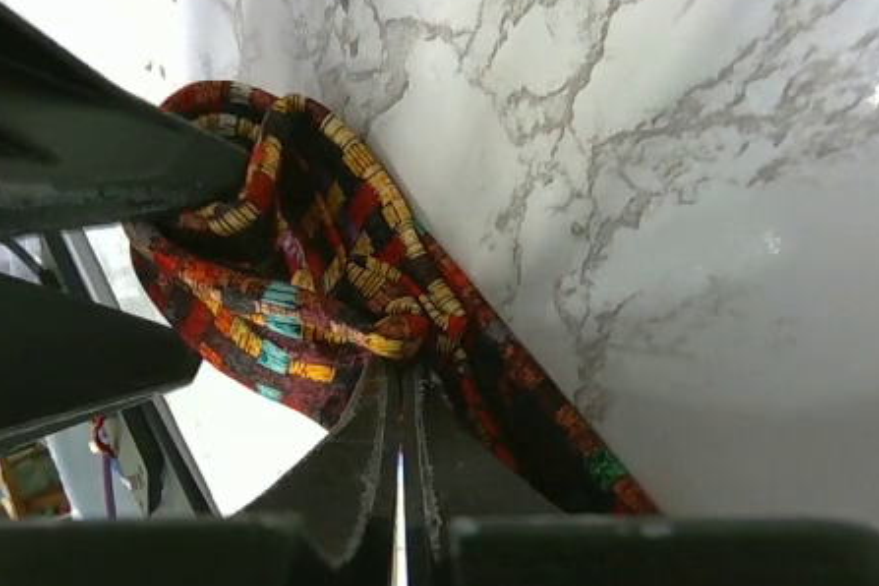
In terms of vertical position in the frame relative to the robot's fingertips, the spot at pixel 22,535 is further down.
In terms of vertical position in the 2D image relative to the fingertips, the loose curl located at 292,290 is further up.
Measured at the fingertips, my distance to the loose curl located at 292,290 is 0.03 metres.
